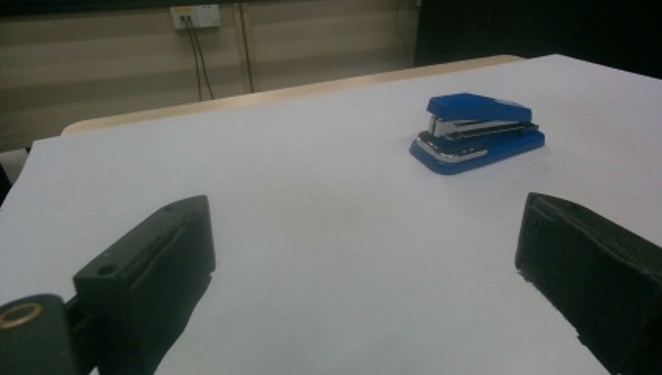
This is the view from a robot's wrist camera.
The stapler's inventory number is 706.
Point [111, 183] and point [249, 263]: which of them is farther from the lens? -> point [111, 183]
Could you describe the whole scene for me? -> A stapler sits on a table covered with a large white sheet, towards the right of the view. Two dark gripper jaws reach in from the left and right edges. Behind the table there is a pale wall with a socket and hanging cables, and a dark area at the upper right.
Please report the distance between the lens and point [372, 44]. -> 65.6 inches
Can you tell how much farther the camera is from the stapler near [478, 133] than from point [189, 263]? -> 9.0 inches
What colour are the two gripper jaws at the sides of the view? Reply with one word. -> Black
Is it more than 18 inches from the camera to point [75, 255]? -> no
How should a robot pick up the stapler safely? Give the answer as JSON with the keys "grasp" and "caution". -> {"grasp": "close the jaws across its narrow sides, near the middle of the body", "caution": "avoid pressing the top arm down, as that could eject a staple"}
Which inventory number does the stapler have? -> The stapler's inventory number is 706.
